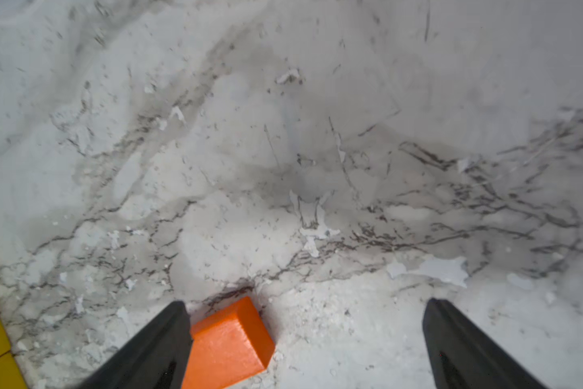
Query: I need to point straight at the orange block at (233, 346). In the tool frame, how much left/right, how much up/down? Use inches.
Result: 1.3 in left, 1.6 in down
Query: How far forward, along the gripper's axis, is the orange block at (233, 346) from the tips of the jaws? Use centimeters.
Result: 1.5 cm
